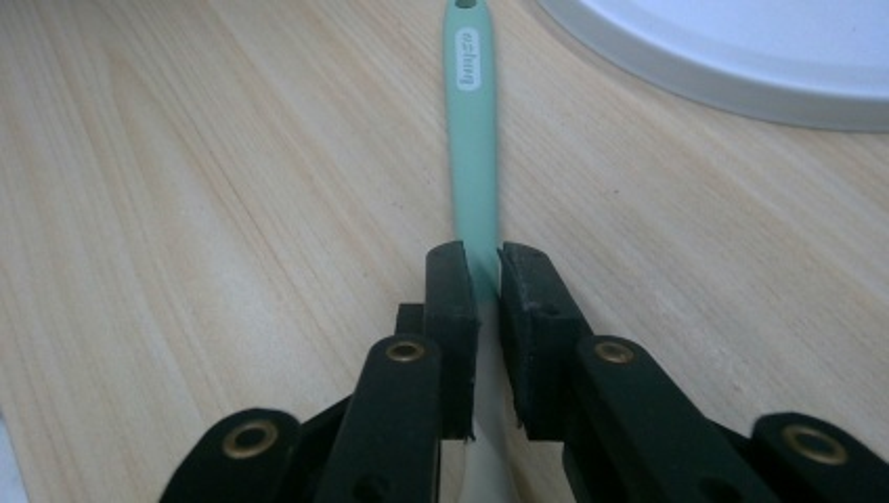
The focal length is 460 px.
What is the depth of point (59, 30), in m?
0.167
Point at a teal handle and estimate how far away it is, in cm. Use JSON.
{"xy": [470, 78], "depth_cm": 13.4}
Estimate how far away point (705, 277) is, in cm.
11.3
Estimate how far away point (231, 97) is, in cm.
14.8
